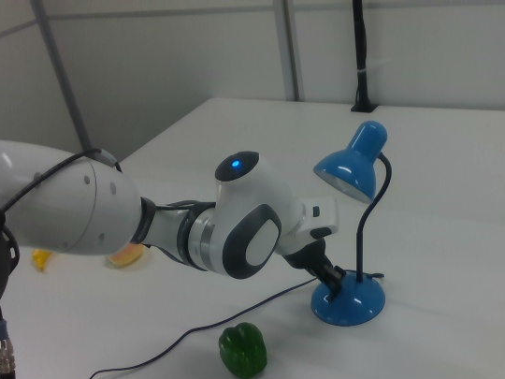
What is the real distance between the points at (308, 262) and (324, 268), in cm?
3.4
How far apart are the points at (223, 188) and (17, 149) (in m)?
0.29
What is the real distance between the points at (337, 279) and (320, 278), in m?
0.04
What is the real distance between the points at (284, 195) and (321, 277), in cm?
21.2
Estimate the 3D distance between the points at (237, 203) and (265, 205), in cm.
4.3
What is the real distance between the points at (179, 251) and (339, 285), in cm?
32.4
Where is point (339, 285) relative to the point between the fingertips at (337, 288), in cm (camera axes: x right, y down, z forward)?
0.2, -0.8, -2.3
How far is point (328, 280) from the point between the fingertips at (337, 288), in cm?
5.2
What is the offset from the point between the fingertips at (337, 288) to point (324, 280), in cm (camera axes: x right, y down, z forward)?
-2.5, -2.1, -5.7
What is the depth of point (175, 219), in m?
0.83
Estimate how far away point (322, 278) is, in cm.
98.4
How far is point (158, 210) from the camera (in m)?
0.80
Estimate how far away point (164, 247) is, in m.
0.83
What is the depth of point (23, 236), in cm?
55.5
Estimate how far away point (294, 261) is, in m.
0.92
